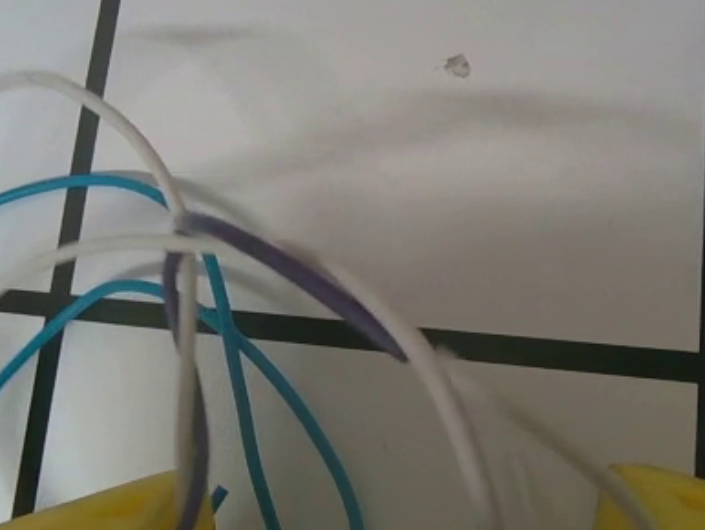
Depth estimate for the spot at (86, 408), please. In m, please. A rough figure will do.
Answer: 0.12 metres.
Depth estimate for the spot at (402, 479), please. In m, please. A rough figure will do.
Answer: 0.10 metres.
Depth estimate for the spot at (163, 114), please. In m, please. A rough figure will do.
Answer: 0.12 metres.
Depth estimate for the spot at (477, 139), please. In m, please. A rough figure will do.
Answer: 0.10 metres.
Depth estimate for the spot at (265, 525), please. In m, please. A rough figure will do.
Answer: 0.11 metres.
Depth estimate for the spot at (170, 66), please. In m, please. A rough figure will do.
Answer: 0.12 metres.
